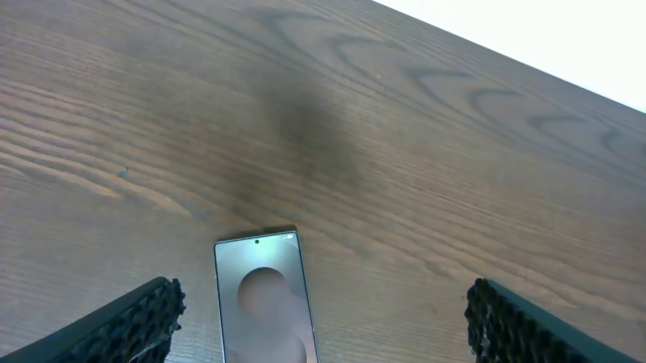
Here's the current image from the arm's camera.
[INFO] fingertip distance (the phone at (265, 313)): 20.9 cm
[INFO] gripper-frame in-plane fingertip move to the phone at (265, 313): left by 5.1 cm / down by 15.4 cm
